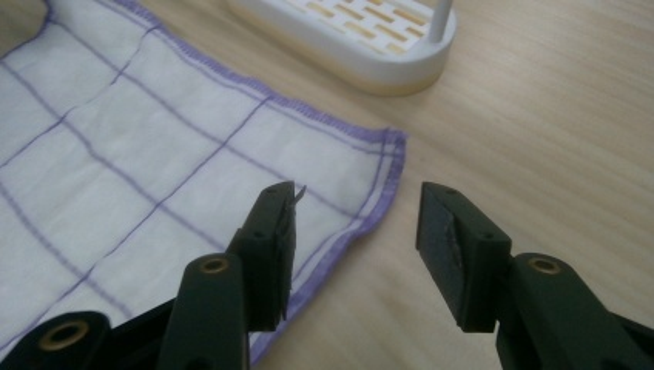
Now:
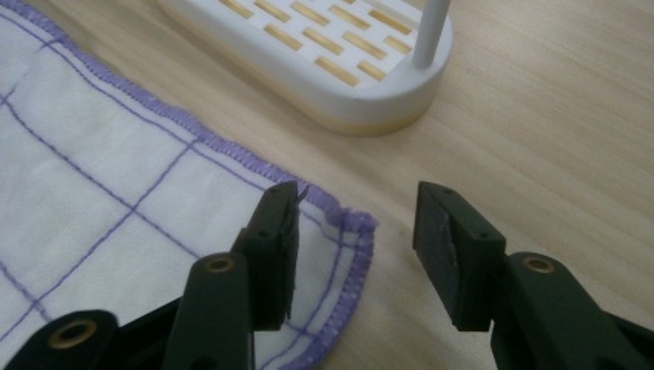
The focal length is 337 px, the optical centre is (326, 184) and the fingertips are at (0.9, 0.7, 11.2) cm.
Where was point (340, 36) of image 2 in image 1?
[372, 27]
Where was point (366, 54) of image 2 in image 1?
[392, 39]
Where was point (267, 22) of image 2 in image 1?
[318, 17]
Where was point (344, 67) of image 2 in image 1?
[376, 47]
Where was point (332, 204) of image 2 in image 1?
[373, 133]
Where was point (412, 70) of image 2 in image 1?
[427, 44]
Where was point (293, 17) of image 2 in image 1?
[337, 15]
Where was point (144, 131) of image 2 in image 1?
[227, 93]
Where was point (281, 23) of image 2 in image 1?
[328, 19]
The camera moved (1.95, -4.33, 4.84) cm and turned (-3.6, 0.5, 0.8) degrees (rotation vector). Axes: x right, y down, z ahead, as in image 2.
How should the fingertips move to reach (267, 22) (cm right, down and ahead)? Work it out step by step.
In image 1: (318, 17)
Lens distortion: small
With the camera's turn undone = (318, 17) rotated by (3.6, -0.5, -0.8) degrees = (312, -10)
Shift in x = 312 − 267 = 45 px
Pixels from centre = 312 − 326 = -14 px
Depth = (focal length × move right − pixels from centre × move ahead) / shift = (337 × 1.95 − (-14) × 4.84) / 45 = (657.15 − (-67.76)) / 45 = 724.91 / 45 = 16.1 cm
Right of the camera = (x − centre x) × depth / focal length = (267 − 326) × 16.1 / 337 = -2.8 cm
Down from the camera = (y − centre y) × depth / focal length = (22 − 184) × 16.1 / 337 = -7.7 cm
Offset = (right, down, depth) − fingertips = (-2.8, -7.7, 16.1) − (0.9, 0.7, 11.2) = (-3.7, -8.4, 4.9) cm
Between the fingers? no
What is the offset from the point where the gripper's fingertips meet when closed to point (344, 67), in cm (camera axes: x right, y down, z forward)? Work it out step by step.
In image 1: (376, 47)
Lens distortion: small
With the camera's turn undone = (376, 47) rotated by (3.6, -0.5, -0.8) degrees = (372, 21)
Shift in y = 21 − 67 = -46 px
Pixels from centre = 21 − 184 = -163 px
Depth = (focal length × move down − pixels from centre × move ahead) / shift = (337 × (-4.33) − (-163) × 4.84) / (-46) = (-1459.21 − (-788.92)) / (-46) = -670.29 / (-46) = 14.6 cm
Right of the camera = (x − centre x) × depth / focal length = (344 − 326) × 14.6 / 337 = 0.8 cm
Down from the camera = (y − centre y) × depth / focal length = (67 − 184) × 14.6 / 337 = -5.1 cm
Offset = (right, down, depth) − fingertips = (0.8, -5.1, 14.6) − (0.9, 0.7, 11.2) = (-0.1, -5.8, 3.4) cm
Between the fingers? no
